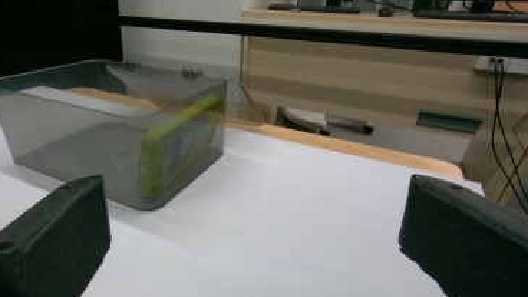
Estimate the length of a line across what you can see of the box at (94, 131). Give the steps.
Real size ≈ 25.7 cm
Edges: (0, 121), (223, 146)
Size in pixels = √((223 - 0)² + (146 - 121)²) = 224 px
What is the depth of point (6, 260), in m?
0.056
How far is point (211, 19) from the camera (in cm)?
145.2
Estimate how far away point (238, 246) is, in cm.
26.7
